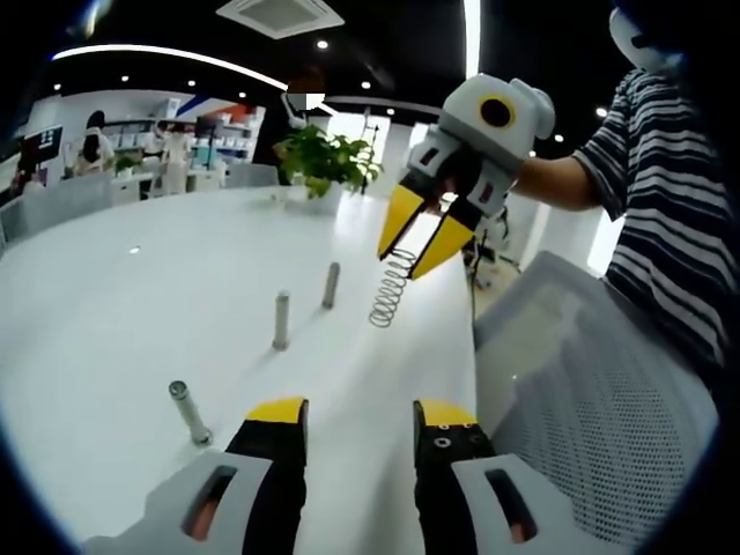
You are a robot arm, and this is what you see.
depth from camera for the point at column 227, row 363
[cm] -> 18 cm
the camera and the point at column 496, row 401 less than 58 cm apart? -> yes
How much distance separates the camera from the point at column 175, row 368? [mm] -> 156 mm
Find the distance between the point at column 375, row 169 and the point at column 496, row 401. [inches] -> 35 in
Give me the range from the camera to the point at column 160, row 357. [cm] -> 16 cm
